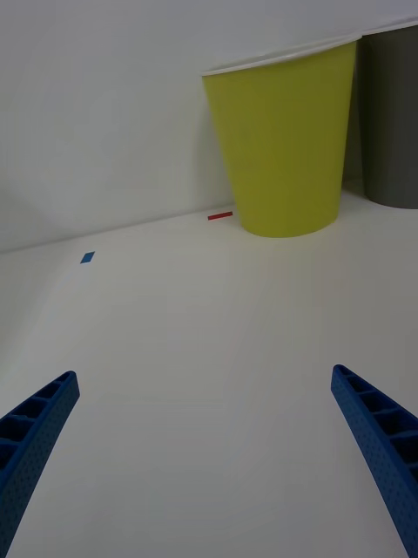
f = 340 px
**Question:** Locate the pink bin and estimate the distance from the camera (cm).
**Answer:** Can't see any pink bin

